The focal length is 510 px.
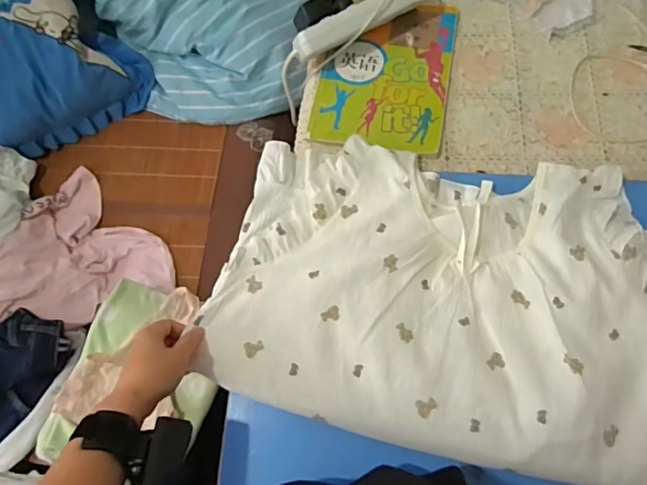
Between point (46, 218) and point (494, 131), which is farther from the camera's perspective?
point (46, 218)

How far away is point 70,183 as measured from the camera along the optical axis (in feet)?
3.578

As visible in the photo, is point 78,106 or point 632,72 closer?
point 632,72

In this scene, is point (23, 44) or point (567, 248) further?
point (23, 44)

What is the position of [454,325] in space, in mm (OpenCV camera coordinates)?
(148, 94, 564)

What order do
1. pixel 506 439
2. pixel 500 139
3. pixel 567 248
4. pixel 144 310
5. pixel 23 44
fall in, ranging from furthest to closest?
1. pixel 23 44
2. pixel 144 310
3. pixel 500 139
4. pixel 567 248
5. pixel 506 439

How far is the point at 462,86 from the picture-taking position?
0.718 meters

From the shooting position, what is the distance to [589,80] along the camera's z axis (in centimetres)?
70.4

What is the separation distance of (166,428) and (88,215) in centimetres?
70.3

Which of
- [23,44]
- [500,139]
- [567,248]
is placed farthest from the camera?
[23,44]

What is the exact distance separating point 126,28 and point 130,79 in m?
0.104

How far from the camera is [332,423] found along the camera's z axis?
548mm

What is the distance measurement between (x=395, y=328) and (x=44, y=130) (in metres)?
0.923

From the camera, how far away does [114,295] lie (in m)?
0.879

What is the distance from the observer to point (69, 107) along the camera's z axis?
1085mm

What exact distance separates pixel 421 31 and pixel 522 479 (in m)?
0.610

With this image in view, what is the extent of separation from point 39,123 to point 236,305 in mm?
768

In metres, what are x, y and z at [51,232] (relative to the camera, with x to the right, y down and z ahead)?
(-0.537, -0.020, 1.039)

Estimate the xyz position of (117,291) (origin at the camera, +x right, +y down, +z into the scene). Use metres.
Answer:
(-0.347, 0.082, 0.883)

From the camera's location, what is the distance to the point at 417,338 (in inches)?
21.85

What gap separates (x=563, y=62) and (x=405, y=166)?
308 millimetres

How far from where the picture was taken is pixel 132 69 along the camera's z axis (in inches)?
43.85

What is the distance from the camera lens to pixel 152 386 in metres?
0.496
